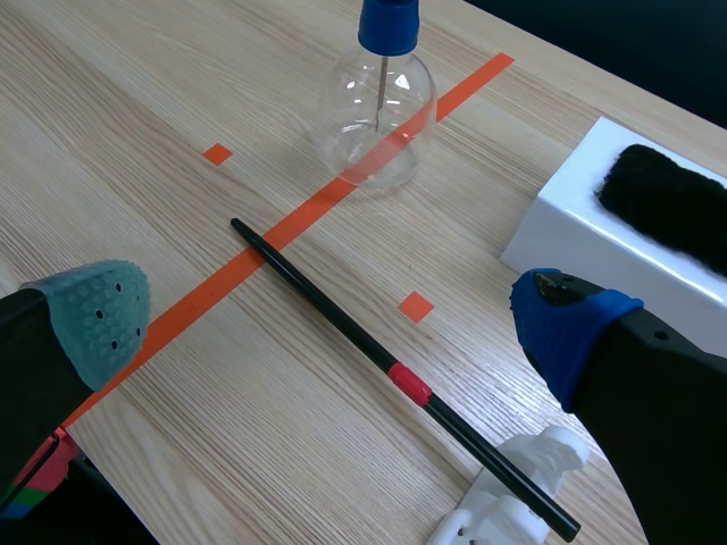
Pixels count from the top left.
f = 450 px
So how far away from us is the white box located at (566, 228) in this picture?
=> Roughly 28.1 cm from the viewpoint.
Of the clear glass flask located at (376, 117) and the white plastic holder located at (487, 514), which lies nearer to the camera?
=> It's the white plastic holder.
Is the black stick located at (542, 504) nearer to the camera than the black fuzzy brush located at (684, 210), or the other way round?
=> The black stick is closest.
